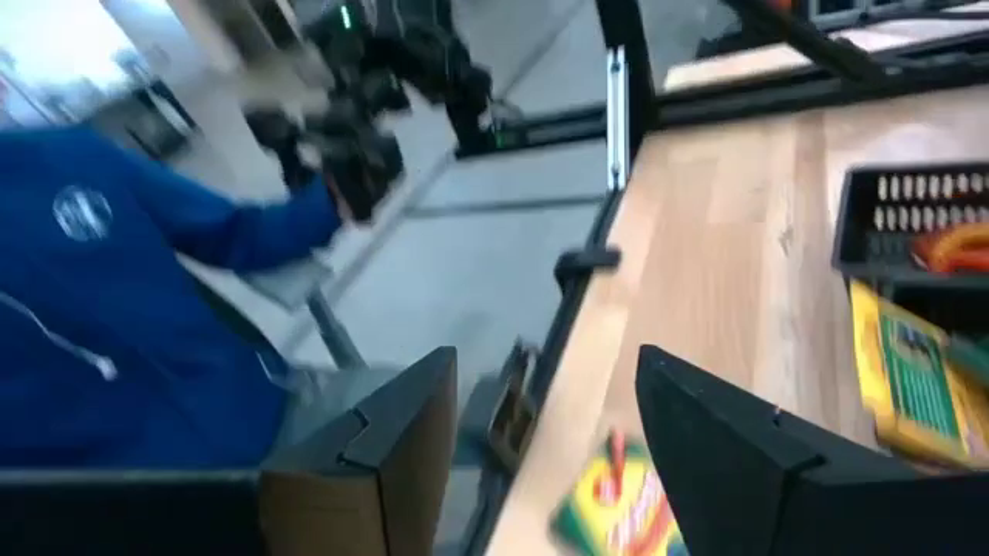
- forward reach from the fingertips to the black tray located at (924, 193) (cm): 24.2
